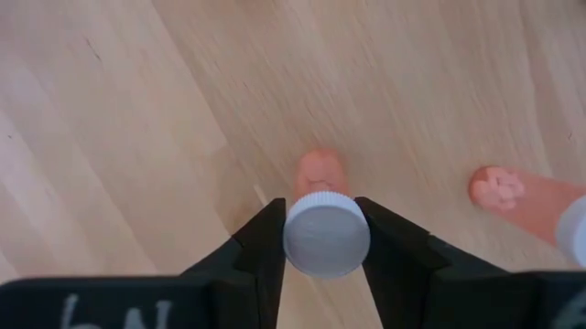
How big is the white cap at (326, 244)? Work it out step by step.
True size ≈ 2.6 cm
Endpoints: (326, 192), (326, 278)
Apparent size = 278 − 192 = 86 px
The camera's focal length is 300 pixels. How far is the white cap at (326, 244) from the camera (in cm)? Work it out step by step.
Distance from the camera = focal length × true size ÷ apparent size = 300 × 2.6 ÷ 86 = 9.1 cm
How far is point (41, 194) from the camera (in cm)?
31.6
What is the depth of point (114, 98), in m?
0.30
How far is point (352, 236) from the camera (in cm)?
8.5
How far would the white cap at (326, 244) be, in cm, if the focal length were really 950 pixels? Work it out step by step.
Distance from the camera = focal length × true size ÷ apparent size = 950 × 2.6 ÷ 86 = 28.7 cm
